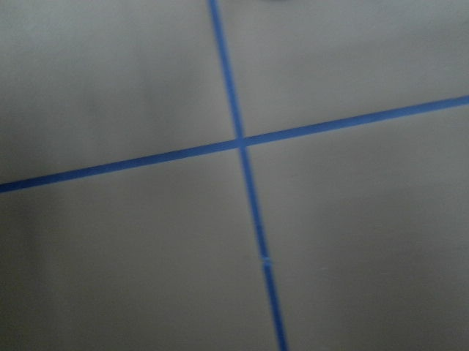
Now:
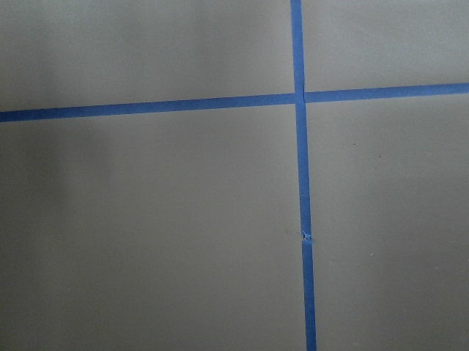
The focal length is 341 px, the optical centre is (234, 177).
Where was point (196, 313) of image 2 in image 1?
[179, 337]
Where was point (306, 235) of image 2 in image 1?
[264, 259]
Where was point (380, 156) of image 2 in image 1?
[317, 183]
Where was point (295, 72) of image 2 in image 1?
[234, 121]
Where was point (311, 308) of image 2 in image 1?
[278, 321]
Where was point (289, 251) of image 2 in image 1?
[251, 274]
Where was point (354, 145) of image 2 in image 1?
[293, 176]
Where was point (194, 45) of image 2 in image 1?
[146, 110]
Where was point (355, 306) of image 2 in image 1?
[315, 314]
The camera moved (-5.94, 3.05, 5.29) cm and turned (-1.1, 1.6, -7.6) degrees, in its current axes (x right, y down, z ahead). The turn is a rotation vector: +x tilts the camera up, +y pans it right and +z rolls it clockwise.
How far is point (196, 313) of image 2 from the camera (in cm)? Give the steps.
Match in image 1: (179, 337)
Lens distortion: small
Without the rotation = (179, 337) rotated by (1.1, -1.6, 7.6) degrees = (149, 321)
Shift in x = 149 - 196 = -47 px
Pixels from centre = 149 - 234 = -85 px
Depth = (focal length * move right - pixels from centre * move ahead) / shift = (341 * (-5.94) - (-85) * 5.29) / (-47) = (-2025.54 - (-449.65)) / (-47) = -1575.89 / (-47) = 33.5 cm
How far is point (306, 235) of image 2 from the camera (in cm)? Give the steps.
Match in image 1: (264, 259)
Lens distortion: small
Without the rotation = (264, 259) rotated by (1.1, -1.6, 7.6) degrees = (244, 255)
Shift in x = 244 - 306 = -62 px
Pixels from centre = 244 - 234 = 10 px
Depth = (focal length * move right - pixels from centre * move ahead) / shift = (341 * (-5.94) - 10 * 5.29) / (-62) = (-2025.54 - 52.9) / (-62) = -2078.44 / (-62) = 33.5 cm
